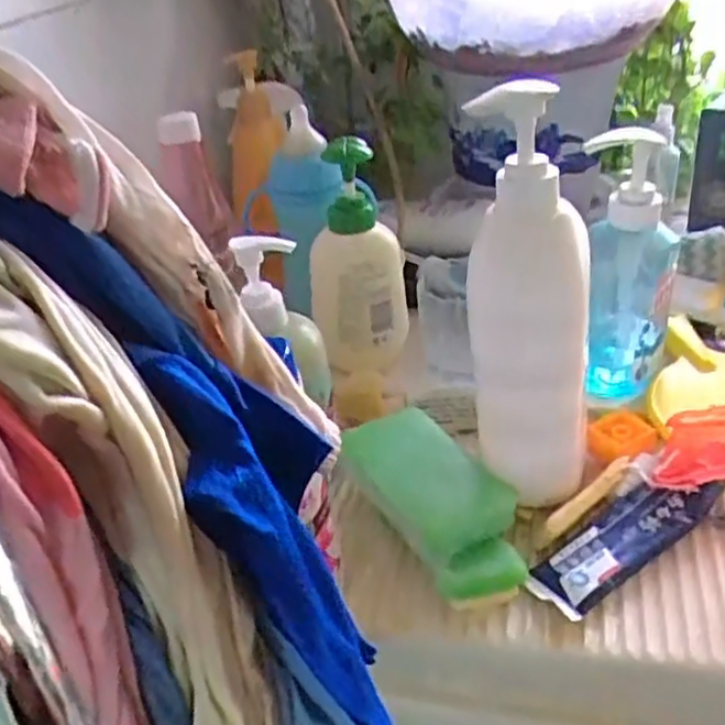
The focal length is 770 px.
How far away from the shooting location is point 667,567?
1.498ft

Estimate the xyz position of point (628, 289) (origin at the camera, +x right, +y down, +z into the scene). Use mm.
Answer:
(201, -55, 585)

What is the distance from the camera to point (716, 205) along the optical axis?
810 mm

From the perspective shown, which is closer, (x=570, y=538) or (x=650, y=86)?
(x=570, y=538)

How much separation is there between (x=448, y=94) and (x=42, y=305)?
738mm

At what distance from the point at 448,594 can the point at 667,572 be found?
130mm

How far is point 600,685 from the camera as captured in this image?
1.397ft

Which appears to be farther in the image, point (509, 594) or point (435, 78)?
point (435, 78)

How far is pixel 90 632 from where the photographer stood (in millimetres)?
212

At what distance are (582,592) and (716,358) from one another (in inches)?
9.87

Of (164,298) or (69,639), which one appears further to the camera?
(164,298)

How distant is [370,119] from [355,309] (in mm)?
322

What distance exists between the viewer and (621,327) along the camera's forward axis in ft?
2.000

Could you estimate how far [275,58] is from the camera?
84.0 centimetres

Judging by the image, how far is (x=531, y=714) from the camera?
0.443 m

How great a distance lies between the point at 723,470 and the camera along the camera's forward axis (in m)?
0.485

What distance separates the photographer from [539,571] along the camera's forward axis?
462mm

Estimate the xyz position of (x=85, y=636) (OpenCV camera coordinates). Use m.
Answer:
(-0.076, 0.075, 0.211)

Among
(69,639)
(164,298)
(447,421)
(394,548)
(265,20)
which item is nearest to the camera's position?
(69,639)

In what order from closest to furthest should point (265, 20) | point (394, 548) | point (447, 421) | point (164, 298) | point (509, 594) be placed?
point (164, 298) → point (509, 594) → point (394, 548) → point (447, 421) → point (265, 20)

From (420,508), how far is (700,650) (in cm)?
17.1

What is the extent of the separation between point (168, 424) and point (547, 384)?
278mm

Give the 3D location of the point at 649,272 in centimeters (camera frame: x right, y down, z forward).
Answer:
(21.2, -6.6, 57.2)
